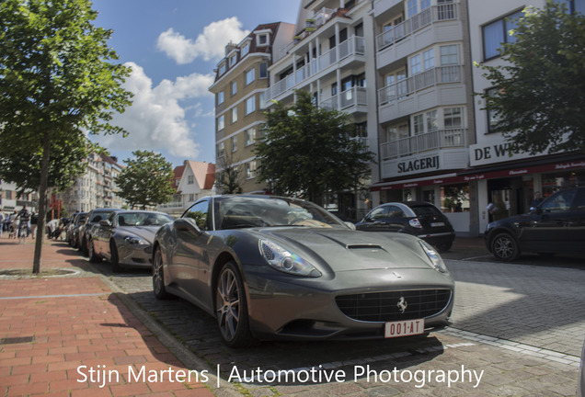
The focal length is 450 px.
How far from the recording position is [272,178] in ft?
78.7

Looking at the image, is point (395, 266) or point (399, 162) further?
point (399, 162)

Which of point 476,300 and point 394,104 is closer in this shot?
point 476,300

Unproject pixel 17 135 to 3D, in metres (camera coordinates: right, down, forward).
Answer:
(-5.37, -1.23, 8.76)

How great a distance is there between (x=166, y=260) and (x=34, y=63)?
5.34 m

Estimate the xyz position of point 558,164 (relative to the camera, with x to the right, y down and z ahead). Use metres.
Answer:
(9.63, -1.25, 16.17)

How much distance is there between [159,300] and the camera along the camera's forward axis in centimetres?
613

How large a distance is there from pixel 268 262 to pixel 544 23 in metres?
11.7

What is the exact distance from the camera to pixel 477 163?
2064cm

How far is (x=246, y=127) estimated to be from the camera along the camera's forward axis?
4175cm

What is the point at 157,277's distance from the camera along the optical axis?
6.24 m

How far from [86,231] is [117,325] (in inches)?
399

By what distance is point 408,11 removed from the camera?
24.1 m

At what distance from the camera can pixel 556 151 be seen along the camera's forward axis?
12.6 meters

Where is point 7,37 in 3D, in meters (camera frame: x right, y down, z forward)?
(-5.16, -2.93, 8.11)

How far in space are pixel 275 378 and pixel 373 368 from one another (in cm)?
72

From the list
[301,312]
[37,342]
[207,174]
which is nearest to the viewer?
[301,312]

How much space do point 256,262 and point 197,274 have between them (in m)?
1.31

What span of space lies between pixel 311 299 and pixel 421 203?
11013mm

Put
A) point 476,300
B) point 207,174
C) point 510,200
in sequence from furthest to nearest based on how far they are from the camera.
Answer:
1. point 207,174
2. point 510,200
3. point 476,300

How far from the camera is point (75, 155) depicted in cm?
1708

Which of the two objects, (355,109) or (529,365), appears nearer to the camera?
(529,365)

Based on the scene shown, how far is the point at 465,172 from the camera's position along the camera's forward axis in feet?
66.3
